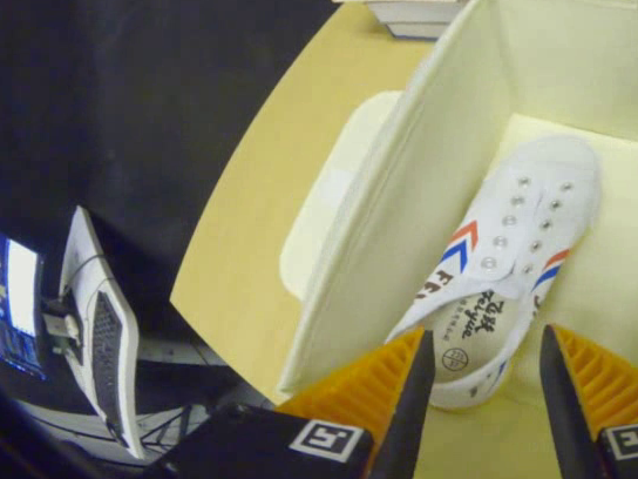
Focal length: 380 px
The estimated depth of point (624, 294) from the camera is 18.6 centimeters.
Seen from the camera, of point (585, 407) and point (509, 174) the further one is point (509, 174).
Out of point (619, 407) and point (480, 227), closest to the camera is point (619, 407).
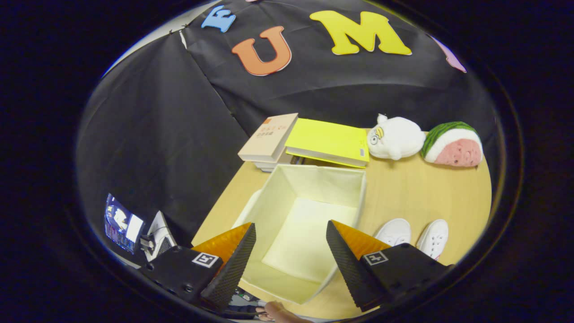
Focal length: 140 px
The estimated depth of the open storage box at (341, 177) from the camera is 27.6 centimeters.
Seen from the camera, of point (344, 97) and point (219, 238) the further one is point (344, 97).
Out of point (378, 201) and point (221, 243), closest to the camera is point (221, 243).
